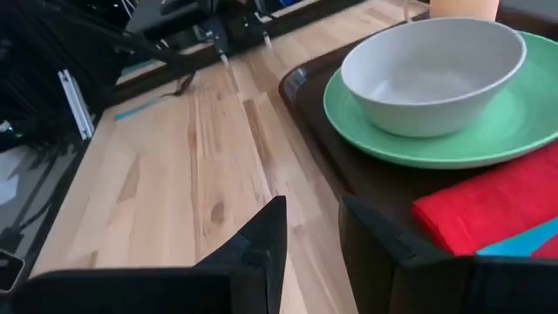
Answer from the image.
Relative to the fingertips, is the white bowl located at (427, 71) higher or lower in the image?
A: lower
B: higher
B
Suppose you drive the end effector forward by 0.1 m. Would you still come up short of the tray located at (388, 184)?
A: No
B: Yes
B
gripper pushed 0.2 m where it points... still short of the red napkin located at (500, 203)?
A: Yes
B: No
B
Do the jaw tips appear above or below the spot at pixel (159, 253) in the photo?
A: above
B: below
A
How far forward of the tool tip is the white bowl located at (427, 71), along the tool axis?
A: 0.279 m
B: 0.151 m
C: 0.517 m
A
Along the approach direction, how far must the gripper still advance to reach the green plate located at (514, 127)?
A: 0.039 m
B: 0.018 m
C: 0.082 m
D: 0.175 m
D
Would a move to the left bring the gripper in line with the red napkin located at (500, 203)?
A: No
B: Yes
A
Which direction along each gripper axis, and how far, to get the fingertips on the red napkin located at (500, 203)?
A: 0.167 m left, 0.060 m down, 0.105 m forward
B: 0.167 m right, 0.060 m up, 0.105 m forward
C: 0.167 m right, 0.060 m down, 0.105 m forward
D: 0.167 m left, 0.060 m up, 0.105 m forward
C
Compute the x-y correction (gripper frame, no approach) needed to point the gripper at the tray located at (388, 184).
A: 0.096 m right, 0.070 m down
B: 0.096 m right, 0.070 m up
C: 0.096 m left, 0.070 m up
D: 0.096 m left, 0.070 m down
A
